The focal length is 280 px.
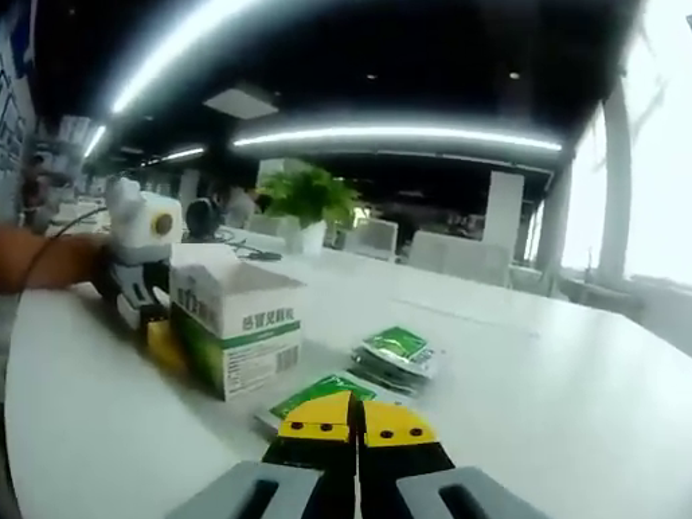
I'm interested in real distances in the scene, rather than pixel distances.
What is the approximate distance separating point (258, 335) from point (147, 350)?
0.385 feet

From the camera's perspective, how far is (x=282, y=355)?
0.199 meters

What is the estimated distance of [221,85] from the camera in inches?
118.60

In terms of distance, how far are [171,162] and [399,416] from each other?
5803 mm

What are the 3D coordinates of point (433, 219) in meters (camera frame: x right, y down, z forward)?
(1.419, -0.649, 4.457)

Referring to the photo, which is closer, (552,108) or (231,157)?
(552,108)

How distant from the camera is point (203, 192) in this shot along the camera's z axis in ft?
15.510

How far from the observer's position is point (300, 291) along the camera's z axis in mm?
206

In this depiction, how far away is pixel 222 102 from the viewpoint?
3.380 m

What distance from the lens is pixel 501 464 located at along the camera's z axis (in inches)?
4.75

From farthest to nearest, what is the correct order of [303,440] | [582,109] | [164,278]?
1. [582,109]
2. [164,278]
3. [303,440]

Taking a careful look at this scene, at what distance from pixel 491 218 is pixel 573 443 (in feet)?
15.088

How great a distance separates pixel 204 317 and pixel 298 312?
0.233 feet

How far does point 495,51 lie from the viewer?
1.807 metres

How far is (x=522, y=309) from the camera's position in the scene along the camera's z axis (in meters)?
0.586

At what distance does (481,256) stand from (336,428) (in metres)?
1.227

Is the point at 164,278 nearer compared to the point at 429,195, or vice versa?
the point at 164,278

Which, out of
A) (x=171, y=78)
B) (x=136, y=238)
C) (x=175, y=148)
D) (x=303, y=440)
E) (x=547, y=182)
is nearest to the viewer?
(x=303, y=440)

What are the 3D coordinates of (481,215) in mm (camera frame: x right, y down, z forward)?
(2169, -705, 4163)

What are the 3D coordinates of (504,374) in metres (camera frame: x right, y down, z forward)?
(0.167, 0.124, 0.251)

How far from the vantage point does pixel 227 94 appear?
3.182 metres

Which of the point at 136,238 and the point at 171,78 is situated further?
the point at 171,78

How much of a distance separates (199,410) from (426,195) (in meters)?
4.726
